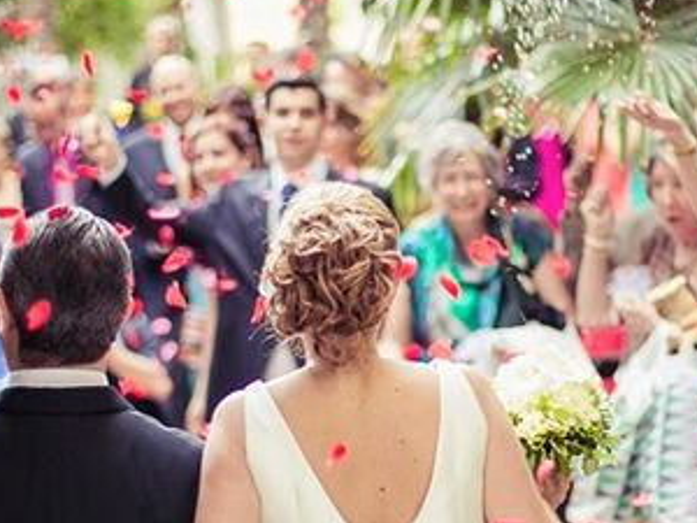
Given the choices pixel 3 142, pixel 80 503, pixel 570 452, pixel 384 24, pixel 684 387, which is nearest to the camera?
pixel 80 503

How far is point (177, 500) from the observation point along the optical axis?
3.91 m

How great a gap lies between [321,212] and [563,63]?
136 inches

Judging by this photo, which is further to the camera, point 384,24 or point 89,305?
point 384,24

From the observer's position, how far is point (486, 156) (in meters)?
7.47

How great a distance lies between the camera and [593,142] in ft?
26.0

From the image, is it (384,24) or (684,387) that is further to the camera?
(384,24)

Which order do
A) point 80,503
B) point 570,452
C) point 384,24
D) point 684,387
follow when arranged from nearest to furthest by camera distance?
point 80,503 → point 570,452 → point 684,387 → point 384,24

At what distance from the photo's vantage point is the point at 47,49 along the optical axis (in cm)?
1946

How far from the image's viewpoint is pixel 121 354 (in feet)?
28.0

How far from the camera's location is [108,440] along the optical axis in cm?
386

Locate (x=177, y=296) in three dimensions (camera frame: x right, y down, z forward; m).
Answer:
(-0.68, 0.14, 8.44)

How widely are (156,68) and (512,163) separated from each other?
158 inches

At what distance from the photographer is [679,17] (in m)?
7.49

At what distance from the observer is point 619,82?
7235 mm

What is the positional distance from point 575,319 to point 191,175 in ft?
9.03

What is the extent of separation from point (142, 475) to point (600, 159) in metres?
4.63

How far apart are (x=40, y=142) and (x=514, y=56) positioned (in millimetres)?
4101

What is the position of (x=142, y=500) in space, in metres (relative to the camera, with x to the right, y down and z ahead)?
(-0.37, 0.43, 3.85)

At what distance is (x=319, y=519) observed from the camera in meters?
4.08

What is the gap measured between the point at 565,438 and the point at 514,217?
2768 mm

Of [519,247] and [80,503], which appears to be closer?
[80,503]

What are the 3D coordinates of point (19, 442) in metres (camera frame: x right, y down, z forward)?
(-0.59, 0.33, 3.83)
